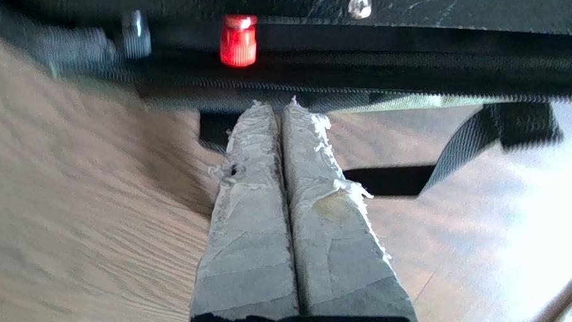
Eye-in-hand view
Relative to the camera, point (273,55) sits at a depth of 177 millimeters.
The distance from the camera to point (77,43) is 150 millimeters.
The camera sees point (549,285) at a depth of 455 millimeters.
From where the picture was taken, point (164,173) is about 347 millimeters away.
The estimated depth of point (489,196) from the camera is 390 millimeters.
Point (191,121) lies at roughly 326 millimeters from the camera.
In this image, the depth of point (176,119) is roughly 325 millimeters.
